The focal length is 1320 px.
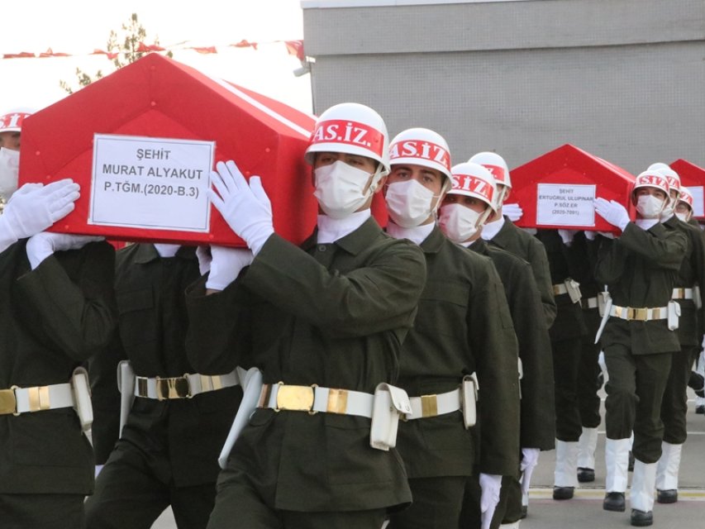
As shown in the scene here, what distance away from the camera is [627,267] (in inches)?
353

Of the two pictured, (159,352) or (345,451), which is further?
(159,352)

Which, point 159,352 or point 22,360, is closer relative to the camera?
point 22,360

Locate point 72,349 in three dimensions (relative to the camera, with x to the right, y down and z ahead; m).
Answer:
(-0.97, 0.29, 4.62)

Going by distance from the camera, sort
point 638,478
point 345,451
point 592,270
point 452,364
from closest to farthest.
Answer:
point 345,451 → point 452,364 → point 638,478 → point 592,270

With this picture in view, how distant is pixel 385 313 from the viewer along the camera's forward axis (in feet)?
13.9

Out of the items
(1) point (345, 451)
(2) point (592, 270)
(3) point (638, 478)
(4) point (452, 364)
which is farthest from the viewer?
(2) point (592, 270)

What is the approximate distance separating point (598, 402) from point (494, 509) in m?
4.63

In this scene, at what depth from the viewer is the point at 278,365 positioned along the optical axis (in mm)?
4323

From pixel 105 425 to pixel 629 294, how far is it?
4.21 meters

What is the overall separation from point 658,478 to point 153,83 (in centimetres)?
578

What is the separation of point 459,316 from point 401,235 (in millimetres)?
431

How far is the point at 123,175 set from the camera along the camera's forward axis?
4.51 metres

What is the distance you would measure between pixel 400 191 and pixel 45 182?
1413mm

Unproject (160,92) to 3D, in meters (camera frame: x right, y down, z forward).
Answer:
(-0.65, -0.59, 4.54)

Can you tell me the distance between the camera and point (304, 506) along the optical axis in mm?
4171

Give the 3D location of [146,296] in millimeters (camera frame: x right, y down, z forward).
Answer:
(-881, 136, 5692)

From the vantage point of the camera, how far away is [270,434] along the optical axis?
4.27 metres

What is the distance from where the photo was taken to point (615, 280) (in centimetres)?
895

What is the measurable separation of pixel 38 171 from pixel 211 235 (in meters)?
0.72

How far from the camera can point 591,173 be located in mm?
9434

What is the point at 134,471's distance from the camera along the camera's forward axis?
18.2 feet
